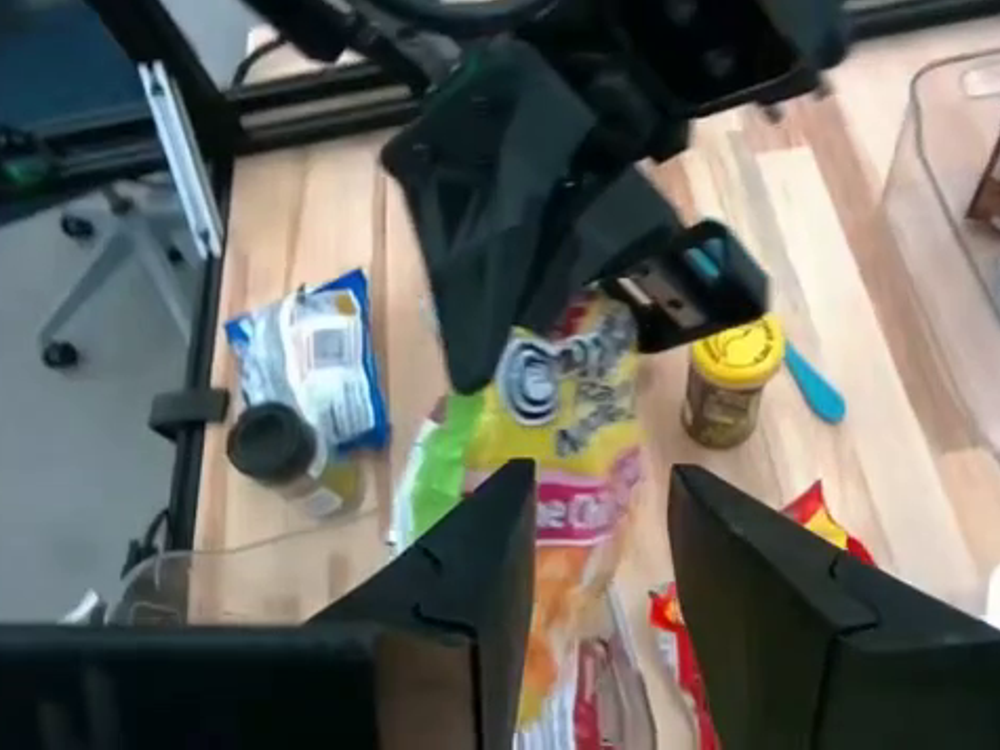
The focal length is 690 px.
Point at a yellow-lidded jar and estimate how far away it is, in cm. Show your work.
Pixel: (735, 357)
Edges: (691, 360), (761, 389)
Size in the image = sqrt((761 - 691)^2 + (389 - 360)^2) = 76 px
Actual size: about 4.0 cm
Depth = focal length * actual size / size in the image = 690 * 4.0 / 76 = 36.3 cm
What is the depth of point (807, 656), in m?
0.062
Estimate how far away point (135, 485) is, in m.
1.405
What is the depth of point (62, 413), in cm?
150.8
